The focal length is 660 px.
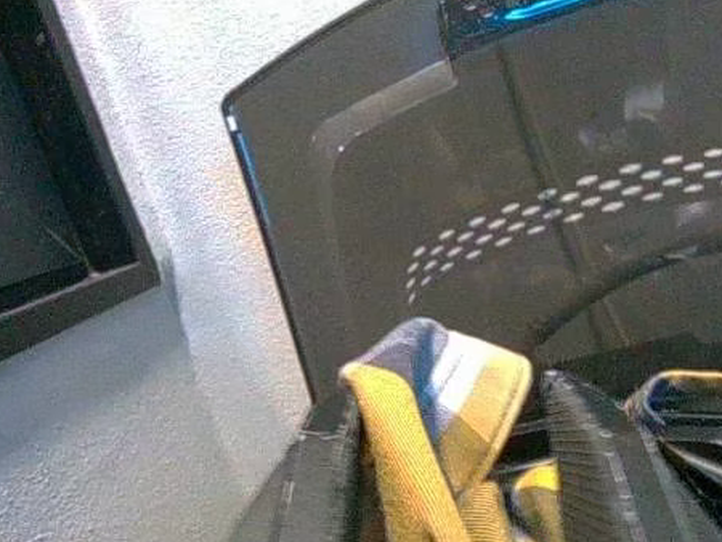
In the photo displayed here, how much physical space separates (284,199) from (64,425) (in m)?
0.22

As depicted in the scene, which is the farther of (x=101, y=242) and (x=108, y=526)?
(x=101, y=242)

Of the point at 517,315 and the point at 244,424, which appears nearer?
the point at 517,315

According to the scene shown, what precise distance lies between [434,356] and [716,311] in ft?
1.12

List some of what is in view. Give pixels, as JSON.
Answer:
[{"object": "shirt", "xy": [443, 462]}]

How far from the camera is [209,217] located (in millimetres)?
601

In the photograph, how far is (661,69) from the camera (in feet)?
1.20

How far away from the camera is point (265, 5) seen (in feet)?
1.87

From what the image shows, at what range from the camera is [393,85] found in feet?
1.27

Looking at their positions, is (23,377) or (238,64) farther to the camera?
(238,64)

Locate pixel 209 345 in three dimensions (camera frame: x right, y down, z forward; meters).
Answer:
(-0.144, 0.071, 0.618)

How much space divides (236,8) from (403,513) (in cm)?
56.6

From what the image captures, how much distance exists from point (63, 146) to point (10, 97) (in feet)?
0.17

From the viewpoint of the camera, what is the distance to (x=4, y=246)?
464 millimetres

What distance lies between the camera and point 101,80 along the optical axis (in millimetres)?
581

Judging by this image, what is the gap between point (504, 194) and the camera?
39.2 cm

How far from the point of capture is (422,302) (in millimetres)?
409

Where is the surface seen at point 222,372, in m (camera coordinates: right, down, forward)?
(-0.133, 0.098, 0.622)
